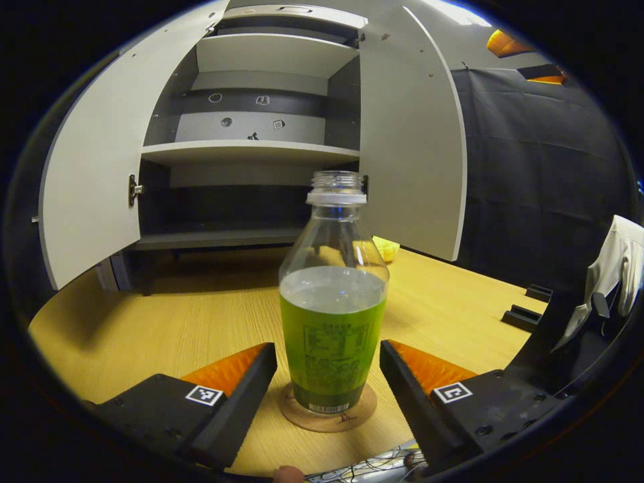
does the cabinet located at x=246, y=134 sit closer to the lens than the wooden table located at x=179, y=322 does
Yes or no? no
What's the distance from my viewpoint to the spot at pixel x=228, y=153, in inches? 14.9 in
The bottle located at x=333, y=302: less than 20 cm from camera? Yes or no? yes
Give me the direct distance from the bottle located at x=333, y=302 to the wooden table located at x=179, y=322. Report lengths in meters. 0.321 m
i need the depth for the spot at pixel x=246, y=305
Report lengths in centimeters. 36.4 cm
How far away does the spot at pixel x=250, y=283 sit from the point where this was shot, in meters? 0.458 m
